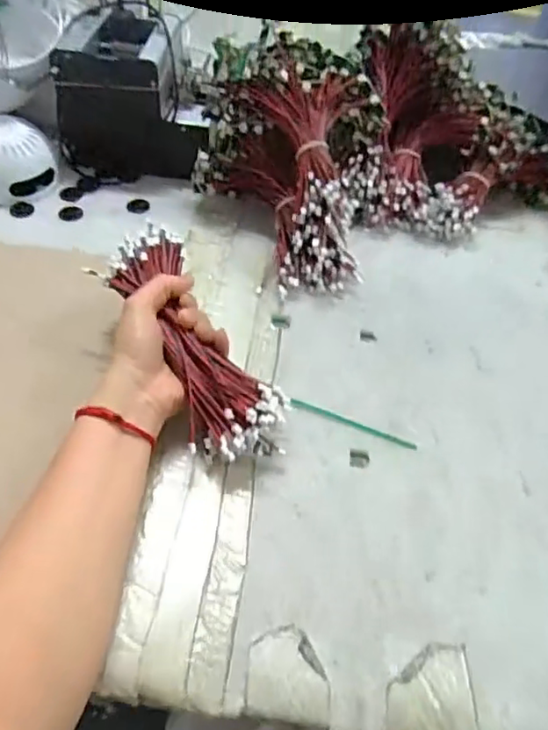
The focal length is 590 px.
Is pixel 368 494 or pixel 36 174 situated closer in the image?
pixel 368 494

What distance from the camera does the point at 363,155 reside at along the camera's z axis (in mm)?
644

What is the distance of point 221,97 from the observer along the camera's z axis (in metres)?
0.612

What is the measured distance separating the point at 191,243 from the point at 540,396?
1.247ft

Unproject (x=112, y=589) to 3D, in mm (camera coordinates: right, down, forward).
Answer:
(-104, 145, 379)

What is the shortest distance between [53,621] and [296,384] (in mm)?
277

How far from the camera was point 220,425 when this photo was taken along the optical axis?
1.459 feet

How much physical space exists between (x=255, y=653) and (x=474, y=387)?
31.1 centimetres

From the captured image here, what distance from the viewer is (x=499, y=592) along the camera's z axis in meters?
0.428

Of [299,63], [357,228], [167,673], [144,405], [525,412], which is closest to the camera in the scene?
[167,673]

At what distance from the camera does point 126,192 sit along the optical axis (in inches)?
26.54

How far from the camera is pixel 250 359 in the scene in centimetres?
54.1

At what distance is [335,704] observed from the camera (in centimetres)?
37.6

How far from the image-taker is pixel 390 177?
66.5 centimetres

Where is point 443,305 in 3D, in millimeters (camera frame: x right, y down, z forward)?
(180, -63, 624)

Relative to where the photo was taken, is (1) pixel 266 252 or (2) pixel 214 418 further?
(1) pixel 266 252

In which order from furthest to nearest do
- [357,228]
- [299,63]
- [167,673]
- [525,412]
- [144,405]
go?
[357,228]
[299,63]
[525,412]
[144,405]
[167,673]

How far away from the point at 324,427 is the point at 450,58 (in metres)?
0.438

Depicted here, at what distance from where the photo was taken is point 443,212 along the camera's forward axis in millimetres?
661

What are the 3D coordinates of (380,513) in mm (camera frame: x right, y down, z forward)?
(84, 117, 463)

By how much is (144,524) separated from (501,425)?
12.56 inches

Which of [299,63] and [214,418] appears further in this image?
[299,63]

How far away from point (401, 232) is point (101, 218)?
336 millimetres
